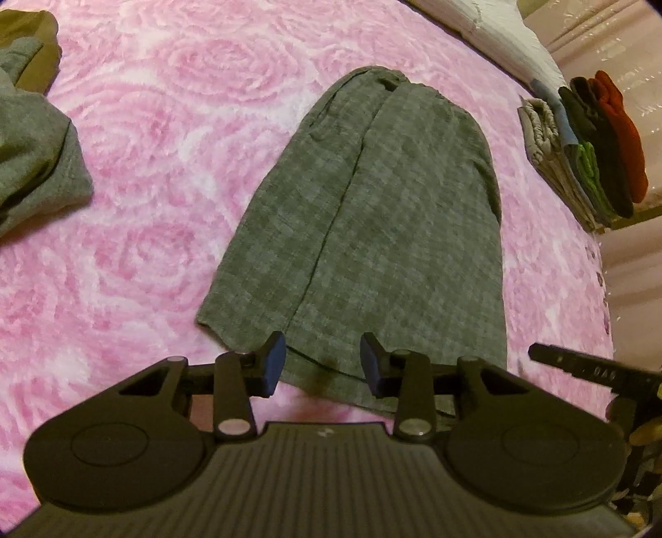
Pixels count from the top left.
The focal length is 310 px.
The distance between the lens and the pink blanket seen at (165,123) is 0.19 metres.
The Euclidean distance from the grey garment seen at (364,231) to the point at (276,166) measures 0.08 metres.
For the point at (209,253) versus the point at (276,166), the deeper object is the point at (276,166).
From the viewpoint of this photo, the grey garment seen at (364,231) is 0.24 metres away.
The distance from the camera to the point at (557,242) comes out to 0.45 metres.
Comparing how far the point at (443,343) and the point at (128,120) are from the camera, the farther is the point at (443,343).
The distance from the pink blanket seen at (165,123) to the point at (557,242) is 0.61 metres.
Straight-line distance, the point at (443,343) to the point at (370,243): 0.11 metres.
